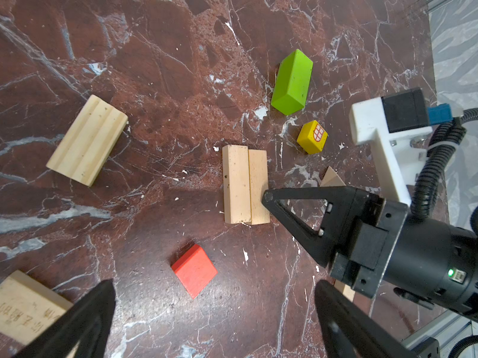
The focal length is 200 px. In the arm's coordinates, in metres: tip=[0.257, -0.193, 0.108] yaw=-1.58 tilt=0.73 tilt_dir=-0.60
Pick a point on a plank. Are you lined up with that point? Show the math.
Plank: pixel (256, 155)
Going straight down, the gripper lands at: (164, 251)
Offset right in the picture ≈ 0.092 m
Offset up in the picture ≈ 0.089 m
Picture right, in the arm's axes = (cos(yaw), sin(yaw)) = (cos(-1.58), sin(-1.58)) = (-0.009, -1.000)
Picture up, in the arm's axes = (-sin(yaw), cos(yaw)) = (1.000, -0.009)
Move = offset right · picture right + offset up · picture up = 0.092 · (-0.009, -1.000) + 0.089 · (1.000, -0.009) = (0.088, -0.093) m
Goal = tip + move = (0.257, -0.193) + (0.088, -0.093) = (0.345, -0.286) m
Distance to move = √(0.088² + (-0.093)²) = 0.128 m
Lined up (within 0.02 m)? 0.128 ≥ 0.02, so no
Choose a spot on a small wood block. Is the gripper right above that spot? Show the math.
Small wood block: pixel (79, 157)
Going straight down, the gripper lands at: (164, 251)
Offset right in the picture ≈ -0.069 m
Offset up in the picture ≈ 0.071 m
Picture right, in the arm's axes = (cos(yaw), sin(yaw)) = (cos(-1.58), sin(-1.58)) = (-0.009, -1.000)
Picture up, in the arm's axes = (-sin(yaw), cos(yaw)) = (1.000, -0.009)
Move = offset right · picture right + offset up · picture up = -0.069 · (-0.009, -1.000) + 0.071 · (1.000, -0.009) = (0.072, 0.068) m
Goal = tip + move = (0.257, -0.193) + (0.072, 0.068) = (0.329, -0.125) m
Distance to move = √(0.072² + 0.068²) = 0.099 m
Lined up (within 0.02 m)? 0.099 ≥ 0.02, so no
